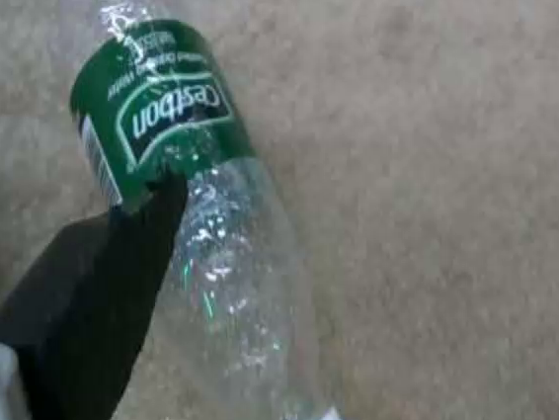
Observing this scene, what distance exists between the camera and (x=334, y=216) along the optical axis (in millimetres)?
230

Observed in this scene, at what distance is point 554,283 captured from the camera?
0.21 metres

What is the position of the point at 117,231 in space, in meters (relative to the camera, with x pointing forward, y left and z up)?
(0.099, 0.031, -0.003)

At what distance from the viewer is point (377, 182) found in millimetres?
232

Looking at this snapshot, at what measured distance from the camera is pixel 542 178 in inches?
8.78

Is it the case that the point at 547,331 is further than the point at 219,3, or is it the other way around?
the point at 219,3

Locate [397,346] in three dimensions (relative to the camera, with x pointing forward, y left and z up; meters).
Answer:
(0.212, -0.053, -0.046)

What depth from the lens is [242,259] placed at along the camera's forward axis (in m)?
0.18

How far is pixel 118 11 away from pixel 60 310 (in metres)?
0.13

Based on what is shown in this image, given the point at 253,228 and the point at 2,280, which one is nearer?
the point at 253,228

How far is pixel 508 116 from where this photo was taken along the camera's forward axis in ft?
0.77

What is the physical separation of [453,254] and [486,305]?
0.02 metres

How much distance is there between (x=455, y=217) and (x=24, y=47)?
0.24 m

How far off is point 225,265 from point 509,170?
0.475 ft

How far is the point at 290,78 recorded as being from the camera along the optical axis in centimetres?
25.2

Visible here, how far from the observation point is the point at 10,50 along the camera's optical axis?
0.28 metres

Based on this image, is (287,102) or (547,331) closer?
(547,331)

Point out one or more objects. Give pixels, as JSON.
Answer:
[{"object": "clear bottle", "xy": [202, 227]}]
